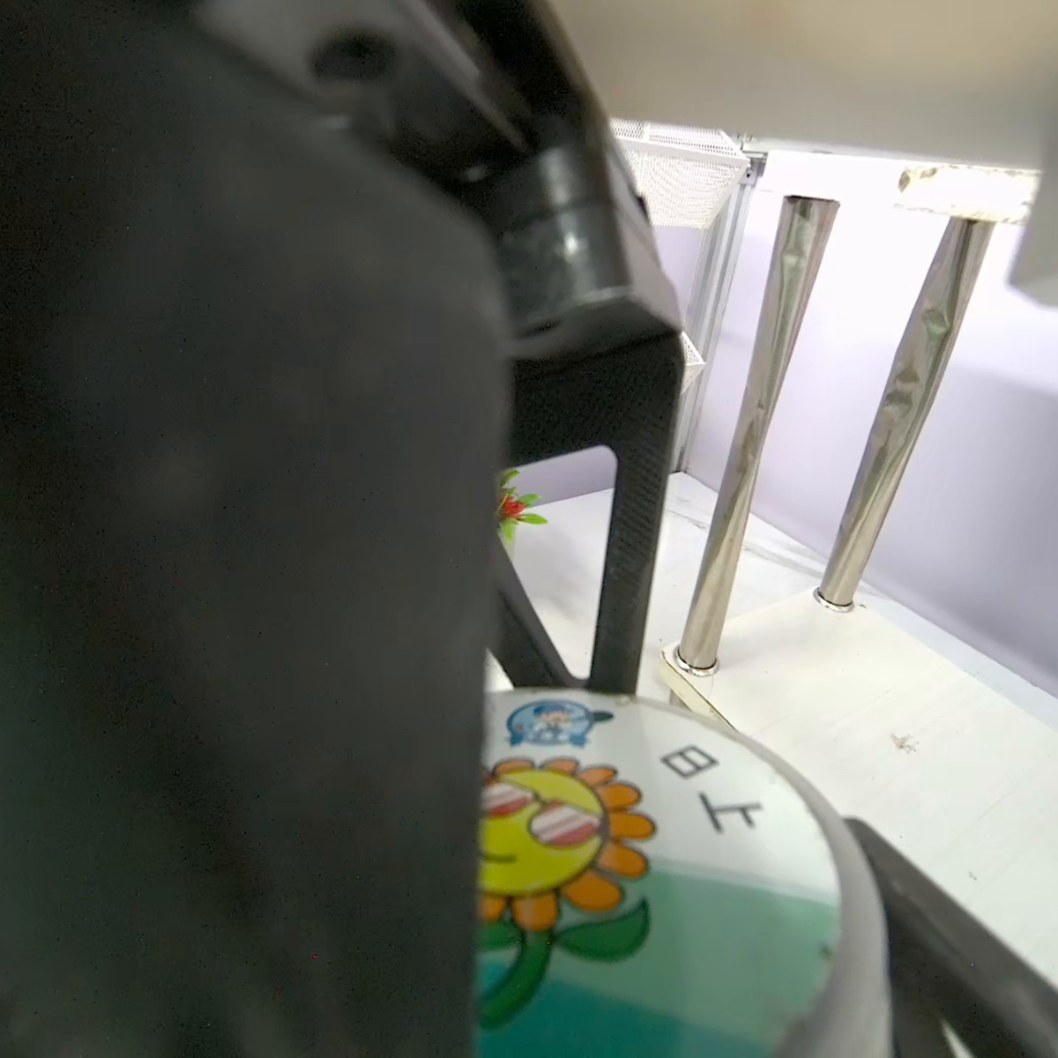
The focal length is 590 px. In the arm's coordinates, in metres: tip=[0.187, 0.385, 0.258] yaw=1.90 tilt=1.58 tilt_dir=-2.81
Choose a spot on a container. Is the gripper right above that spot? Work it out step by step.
Container: at (650, 869)
Going straight down, the gripper lands at: (546, 854)
Offset right in the image ≈ 0.010 m
Offset up in the image ≈ -0.016 m
Image right, in the arm's axes = (cos(yaw), sin(yaw)) = (cos(1.90), sin(1.90)) = (-0.323, 0.946)
Image up, in the arm's axes = (-sin(yaw), cos(yaw)) = (-0.946, -0.323)
Move = offset right * image right + offset up * image up = 0.010 * (-0.323, 0.946) + (-0.016) * (-0.946, -0.323) = (0.012, 0.015) m
Goal = tip + move = (0.187, 0.385) + (0.012, 0.015) = (0.199, 0.400) m
Distance to move = sqrt(0.012^2 + 0.015^2) = 0.019 m
Lined up (within 0.02 m)? 0.019 < 0.02, so yes
